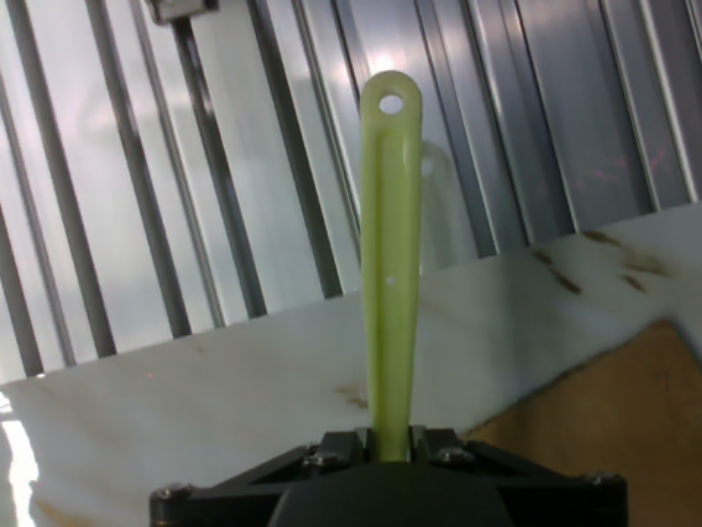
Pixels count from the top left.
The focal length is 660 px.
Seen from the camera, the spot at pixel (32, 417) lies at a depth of 13.5 in.
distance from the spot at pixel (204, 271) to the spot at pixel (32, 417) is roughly 4.4 in
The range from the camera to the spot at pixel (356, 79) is 12.8 in.
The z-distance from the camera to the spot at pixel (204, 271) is 13.1 in.
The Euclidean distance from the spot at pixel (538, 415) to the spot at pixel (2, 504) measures 10.6 in.
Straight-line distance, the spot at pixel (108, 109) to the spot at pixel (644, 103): 10.3 in.
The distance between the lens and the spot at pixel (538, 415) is 12.0 in.
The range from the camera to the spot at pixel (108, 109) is 13.4 in.
